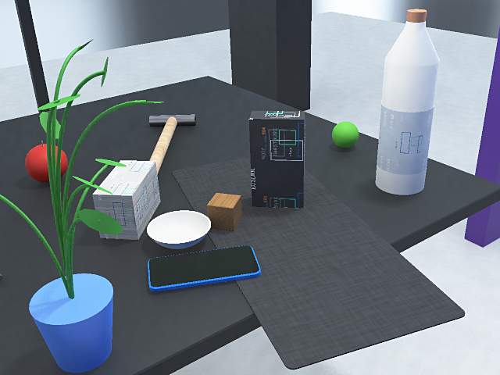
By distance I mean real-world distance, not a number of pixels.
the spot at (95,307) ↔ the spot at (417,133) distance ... 0.60 m
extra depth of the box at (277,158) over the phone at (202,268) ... 0.13 m
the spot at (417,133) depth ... 0.93 m
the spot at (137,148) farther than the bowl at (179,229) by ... 0.32 m
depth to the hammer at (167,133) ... 1.23 m
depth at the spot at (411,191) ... 0.98 m
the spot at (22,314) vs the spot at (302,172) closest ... The spot at (22,314)
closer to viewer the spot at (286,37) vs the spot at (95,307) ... The spot at (95,307)
